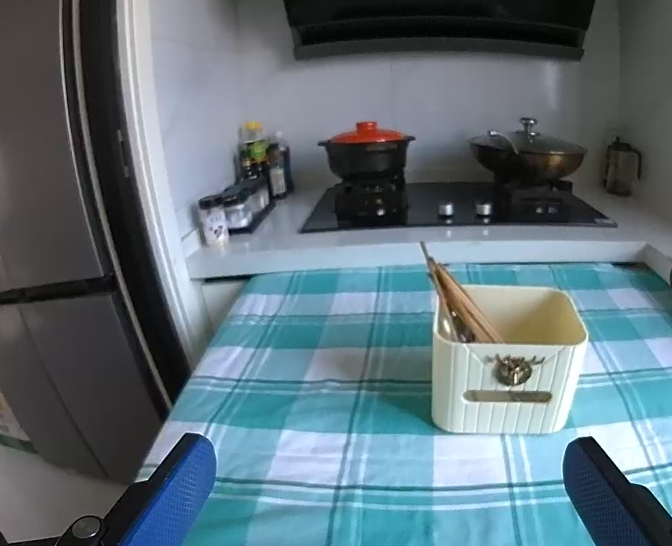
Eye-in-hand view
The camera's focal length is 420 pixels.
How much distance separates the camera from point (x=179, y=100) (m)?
It's about 0.849 m away.
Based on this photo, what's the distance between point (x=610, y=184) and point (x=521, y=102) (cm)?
About 39.5 cm.
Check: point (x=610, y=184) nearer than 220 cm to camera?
yes
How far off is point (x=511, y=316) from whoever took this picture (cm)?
About 47.8 cm from the camera.
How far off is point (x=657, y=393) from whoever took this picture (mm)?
I'd estimate 413 mm.
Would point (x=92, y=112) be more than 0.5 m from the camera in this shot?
yes
